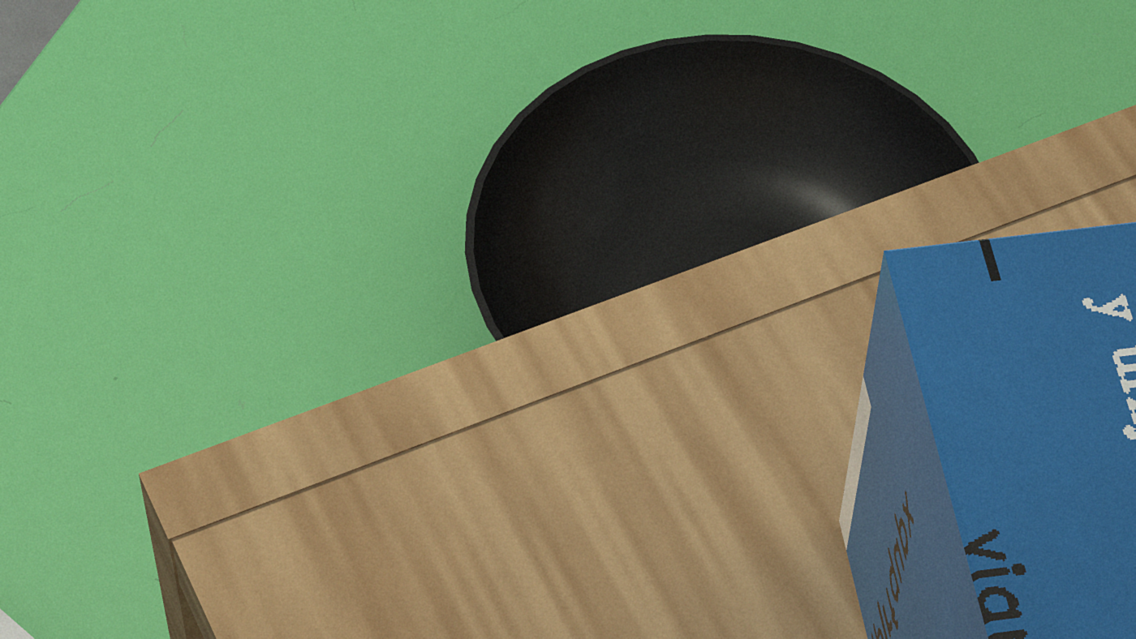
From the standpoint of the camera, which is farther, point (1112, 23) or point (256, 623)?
point (1112, 23)

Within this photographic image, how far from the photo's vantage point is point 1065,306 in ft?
1.431

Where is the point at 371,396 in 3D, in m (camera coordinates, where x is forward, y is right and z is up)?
(0.519, -0.035, -0.014)

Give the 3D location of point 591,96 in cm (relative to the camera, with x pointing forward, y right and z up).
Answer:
(105.6, 0.8, 8.0)

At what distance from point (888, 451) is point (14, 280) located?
2.099 feet

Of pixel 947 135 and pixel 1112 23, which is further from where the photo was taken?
pixel 1112 23

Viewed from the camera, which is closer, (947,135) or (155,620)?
(155,620)

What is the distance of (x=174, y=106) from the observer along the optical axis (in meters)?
1.094

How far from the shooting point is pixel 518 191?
103.9 centimetres

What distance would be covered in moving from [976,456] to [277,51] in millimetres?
720

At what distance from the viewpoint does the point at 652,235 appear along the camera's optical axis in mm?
1056

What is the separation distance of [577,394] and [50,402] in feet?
1.729

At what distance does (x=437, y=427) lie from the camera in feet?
1.690

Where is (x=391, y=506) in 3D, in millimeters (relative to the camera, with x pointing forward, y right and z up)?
(506, -30, -32)

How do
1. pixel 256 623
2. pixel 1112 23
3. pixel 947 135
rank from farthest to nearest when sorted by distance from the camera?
pixel 1112 23 > pixel 947 135 > pixel 256 623

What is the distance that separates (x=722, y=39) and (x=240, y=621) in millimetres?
598

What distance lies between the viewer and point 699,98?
1.069 metres

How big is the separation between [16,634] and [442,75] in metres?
0.282

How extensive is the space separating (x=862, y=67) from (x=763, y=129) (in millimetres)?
43

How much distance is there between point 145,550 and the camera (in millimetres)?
981

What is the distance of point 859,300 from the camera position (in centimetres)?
53.3

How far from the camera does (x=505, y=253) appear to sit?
1025mm

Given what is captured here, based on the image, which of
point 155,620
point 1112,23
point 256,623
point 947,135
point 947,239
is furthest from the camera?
point 1112,23
